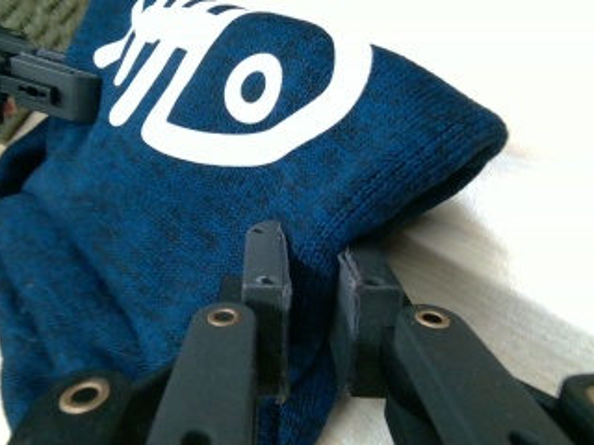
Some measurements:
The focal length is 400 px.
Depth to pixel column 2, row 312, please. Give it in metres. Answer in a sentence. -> Pixel column 2, row 312 appears at a camera distance of 0.157 metres.
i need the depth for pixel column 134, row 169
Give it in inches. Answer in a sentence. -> The distance from the camera to pixel column 134, row 169 is 5.8 inches.
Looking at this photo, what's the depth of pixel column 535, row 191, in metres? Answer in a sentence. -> From the viewpoint of this photo, pixel column 535, row 191 is 0.118 metres away.
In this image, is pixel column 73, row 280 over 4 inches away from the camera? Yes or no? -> yes
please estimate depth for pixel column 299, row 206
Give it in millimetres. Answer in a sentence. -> The z-distance from the camera to pixel column 299, row 206 is 91 millimetres.
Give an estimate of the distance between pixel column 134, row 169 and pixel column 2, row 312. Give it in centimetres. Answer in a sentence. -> Measured in 3D, the distance from pixel column 134, row 169 to pixel column 2, row 312 is 8.5 centimetres.
